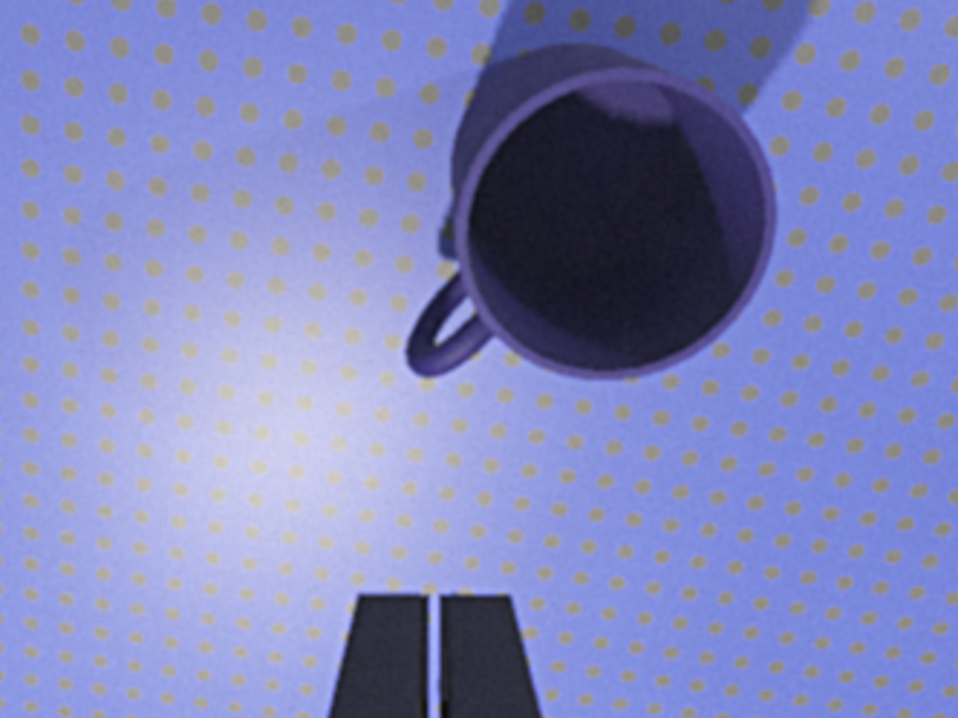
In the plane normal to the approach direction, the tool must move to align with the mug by 2.4 inches to the right and 0.1 inches up.
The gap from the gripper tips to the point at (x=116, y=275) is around 11.8 inches.
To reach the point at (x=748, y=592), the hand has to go right.
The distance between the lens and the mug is 14.6 inches.
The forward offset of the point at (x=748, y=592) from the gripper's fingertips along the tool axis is 11.0 inches.
